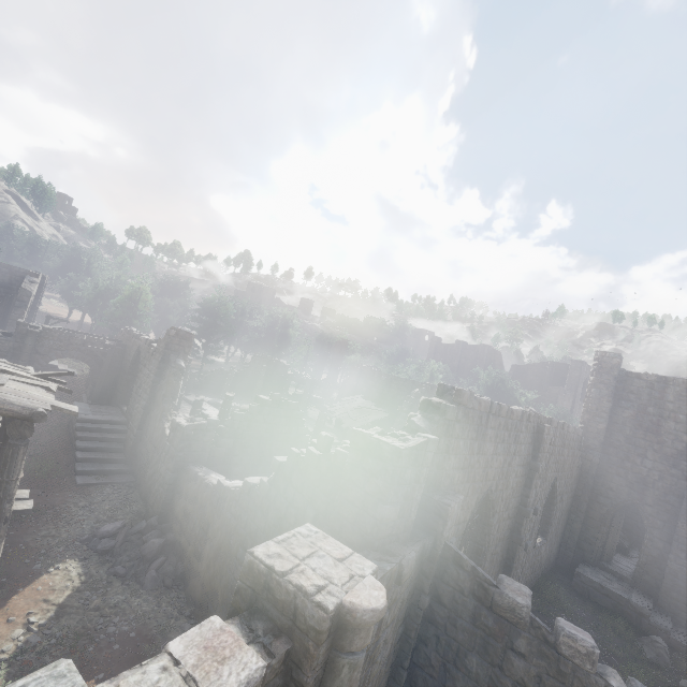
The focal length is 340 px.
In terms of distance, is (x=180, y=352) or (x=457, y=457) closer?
(x=457, y=457)

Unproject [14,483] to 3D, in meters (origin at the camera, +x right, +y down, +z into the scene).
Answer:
(-8.32, 3.54, 8.69)

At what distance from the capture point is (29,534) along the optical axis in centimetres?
1164

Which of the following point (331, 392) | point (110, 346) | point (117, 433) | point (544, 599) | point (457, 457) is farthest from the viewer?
point (331, 392)

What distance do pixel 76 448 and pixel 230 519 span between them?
11182 mm

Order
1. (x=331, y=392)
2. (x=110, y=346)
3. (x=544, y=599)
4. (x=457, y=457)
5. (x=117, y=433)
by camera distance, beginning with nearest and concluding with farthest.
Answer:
1. (x=457, y=457)
2. (x=544, y=599)
3. (x=117, y=433)
4. (x=110, y=346)
5. (x=331, y=392)

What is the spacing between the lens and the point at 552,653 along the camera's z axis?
661cm

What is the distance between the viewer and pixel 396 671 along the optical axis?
7.63 m

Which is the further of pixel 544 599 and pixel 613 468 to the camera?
pixel 613 468

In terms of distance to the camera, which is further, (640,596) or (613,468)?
(613,468)

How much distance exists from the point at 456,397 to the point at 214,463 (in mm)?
11287

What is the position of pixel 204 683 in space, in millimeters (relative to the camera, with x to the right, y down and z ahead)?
(-1179, 2882, 2914)

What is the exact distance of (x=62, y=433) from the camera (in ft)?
63.0

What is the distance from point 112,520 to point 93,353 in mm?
13210

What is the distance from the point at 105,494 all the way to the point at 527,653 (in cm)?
1634

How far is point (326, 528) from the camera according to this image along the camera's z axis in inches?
294

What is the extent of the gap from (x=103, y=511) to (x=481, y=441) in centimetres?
1492

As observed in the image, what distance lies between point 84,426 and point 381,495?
1828 centimetres

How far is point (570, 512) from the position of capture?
2030cm

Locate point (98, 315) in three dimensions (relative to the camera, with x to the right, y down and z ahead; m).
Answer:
(-35.79, -4.15, 50.12)

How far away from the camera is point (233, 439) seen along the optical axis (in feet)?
50.8

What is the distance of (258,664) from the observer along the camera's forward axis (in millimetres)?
3201

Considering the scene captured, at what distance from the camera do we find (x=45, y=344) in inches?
829
